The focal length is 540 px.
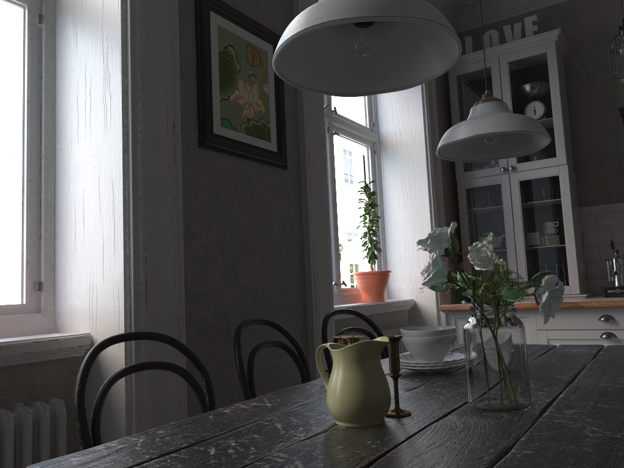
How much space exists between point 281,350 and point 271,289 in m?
0.26

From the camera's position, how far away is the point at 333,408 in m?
1.09

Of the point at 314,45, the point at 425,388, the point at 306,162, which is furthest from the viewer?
the point at 306,162

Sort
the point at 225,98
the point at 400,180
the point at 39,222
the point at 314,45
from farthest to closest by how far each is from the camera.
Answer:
the point at 400,180 > the point at 225,98 > the point at 39,222 > the point at 314,45

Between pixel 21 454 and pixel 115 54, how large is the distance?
1.21 metres

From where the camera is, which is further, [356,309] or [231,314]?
[356,309]

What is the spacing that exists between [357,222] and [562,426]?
1005 cm

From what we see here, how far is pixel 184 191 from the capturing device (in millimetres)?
1884

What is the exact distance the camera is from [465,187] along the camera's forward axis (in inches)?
163

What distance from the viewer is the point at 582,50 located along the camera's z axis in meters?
4.13

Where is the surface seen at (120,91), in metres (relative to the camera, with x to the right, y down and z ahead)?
(-0.68, -0.45, 1.70)

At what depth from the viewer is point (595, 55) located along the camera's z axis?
4.08m

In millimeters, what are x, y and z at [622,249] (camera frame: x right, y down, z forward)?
(2056, 111, 3865)

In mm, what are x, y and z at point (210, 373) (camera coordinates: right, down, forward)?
(-440, 491, 1903)

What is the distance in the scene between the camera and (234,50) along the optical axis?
2171 mm

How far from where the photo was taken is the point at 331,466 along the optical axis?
0.85 meters

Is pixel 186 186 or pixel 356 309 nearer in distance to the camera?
pixel 186 186

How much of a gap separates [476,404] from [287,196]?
1445 millimetres

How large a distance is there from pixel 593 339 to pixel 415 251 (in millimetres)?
1258

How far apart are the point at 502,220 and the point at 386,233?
86cm

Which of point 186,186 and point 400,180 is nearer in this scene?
point 186,186

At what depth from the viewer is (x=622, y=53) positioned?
8.82 feet

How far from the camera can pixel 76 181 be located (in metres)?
1.80
